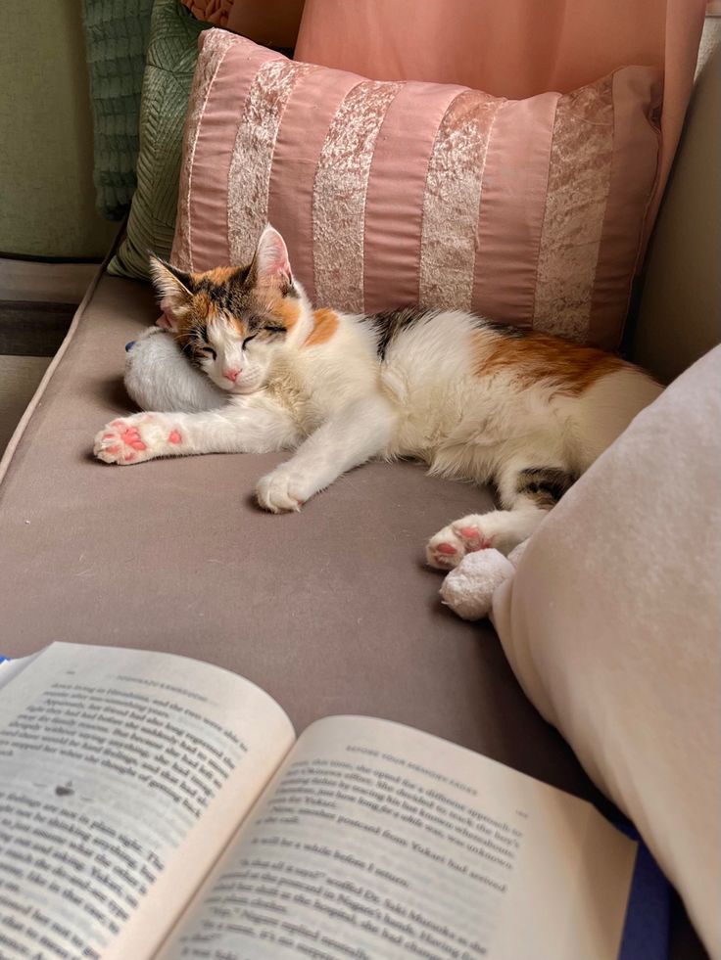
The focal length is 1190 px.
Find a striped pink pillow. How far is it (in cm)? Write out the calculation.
Location: (423, 186)
Endpoints: (184, 151), (643, 221)
Apparent size = √((643 - 184)² + (221 - 151)²) = 464 px
Physical size ≈ 43.0 cm
Depth = focal length · physical size / apparent size = 1190 · 43.0 / 464 = 110.3 cm
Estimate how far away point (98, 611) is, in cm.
87.4
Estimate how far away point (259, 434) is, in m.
1.096
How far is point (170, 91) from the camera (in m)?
1.289
